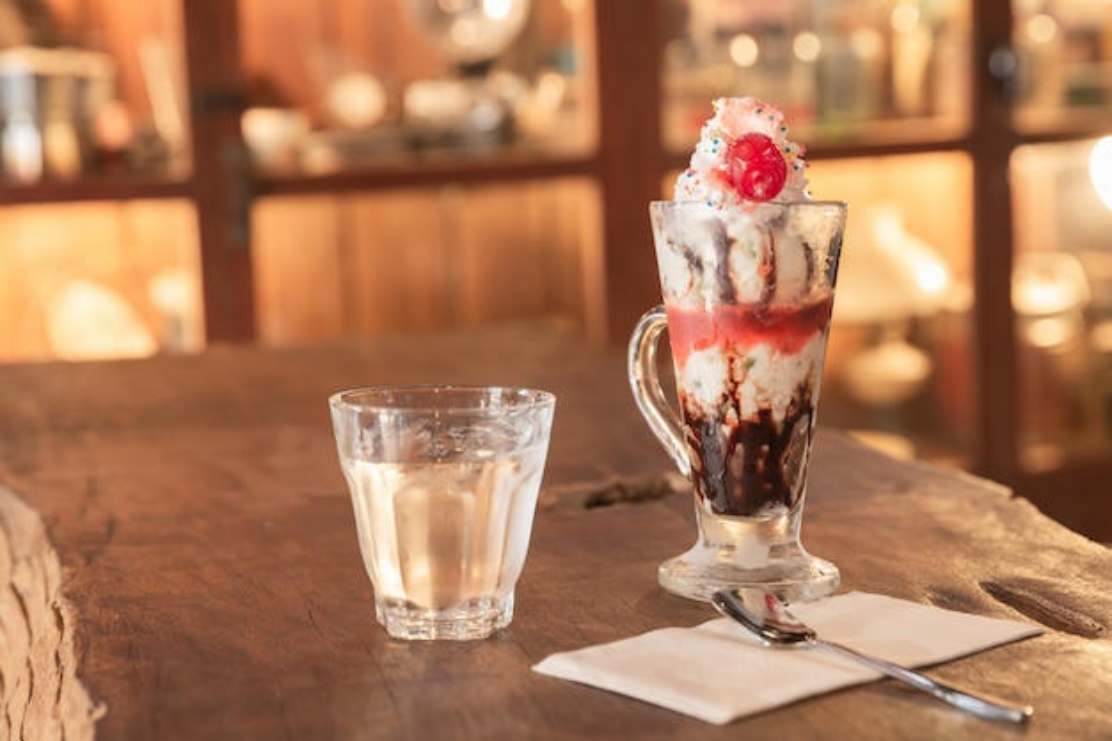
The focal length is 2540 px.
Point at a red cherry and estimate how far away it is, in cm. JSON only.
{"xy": [755, 167], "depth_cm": 96.8}
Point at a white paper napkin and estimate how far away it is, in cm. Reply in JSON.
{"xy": [771, 674], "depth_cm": 86.3}
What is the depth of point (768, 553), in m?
1.00
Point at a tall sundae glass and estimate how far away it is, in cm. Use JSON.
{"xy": [743, 350], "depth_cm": 97.7}
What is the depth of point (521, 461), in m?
0.96
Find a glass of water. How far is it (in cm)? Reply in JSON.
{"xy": [443, 500], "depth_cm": 94.1}
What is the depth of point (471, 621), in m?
0.93
